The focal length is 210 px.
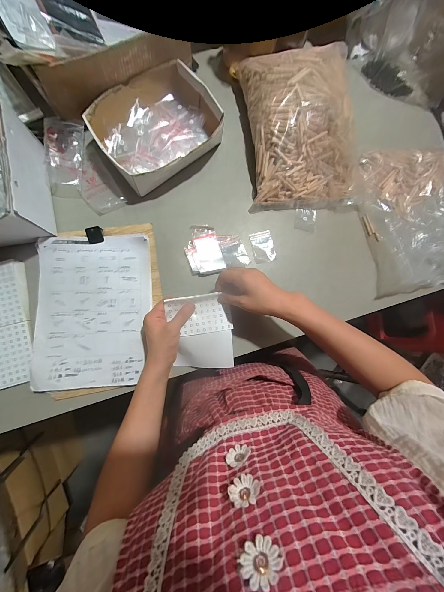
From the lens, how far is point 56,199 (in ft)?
1.428

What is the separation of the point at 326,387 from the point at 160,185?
521mm

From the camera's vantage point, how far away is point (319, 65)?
0.442 metres

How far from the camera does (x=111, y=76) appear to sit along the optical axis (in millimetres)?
406

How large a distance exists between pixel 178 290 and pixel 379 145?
0.741 m

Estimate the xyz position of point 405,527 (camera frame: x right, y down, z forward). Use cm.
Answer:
(11.8, 14.9, 13.7)

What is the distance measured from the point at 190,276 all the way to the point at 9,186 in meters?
0.318

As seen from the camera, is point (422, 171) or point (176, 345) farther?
point (422, 171)

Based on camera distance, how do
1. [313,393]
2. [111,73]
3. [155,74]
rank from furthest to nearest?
[155,74] → [111,73] → [313,393]

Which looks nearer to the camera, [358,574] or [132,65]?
[358,574]

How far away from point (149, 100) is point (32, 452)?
1.221m

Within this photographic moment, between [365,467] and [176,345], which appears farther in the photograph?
[176,345]

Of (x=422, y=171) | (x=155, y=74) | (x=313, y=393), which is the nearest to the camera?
(x=313, y=393)

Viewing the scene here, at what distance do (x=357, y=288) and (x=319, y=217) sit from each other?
0.190 m

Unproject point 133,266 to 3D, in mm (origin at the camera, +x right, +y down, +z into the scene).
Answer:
(-182, -60, 436)

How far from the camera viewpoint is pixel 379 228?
0.509 metres

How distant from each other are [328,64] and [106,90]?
1.517ft

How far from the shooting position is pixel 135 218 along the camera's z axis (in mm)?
459

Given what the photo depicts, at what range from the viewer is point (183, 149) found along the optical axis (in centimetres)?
46.8

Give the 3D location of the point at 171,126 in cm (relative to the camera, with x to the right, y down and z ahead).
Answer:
(-11.2, -37.7, 47.4)

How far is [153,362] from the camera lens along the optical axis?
1.167ft

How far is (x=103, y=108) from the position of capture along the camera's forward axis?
0.424 meters

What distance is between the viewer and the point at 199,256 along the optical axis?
45.4cm
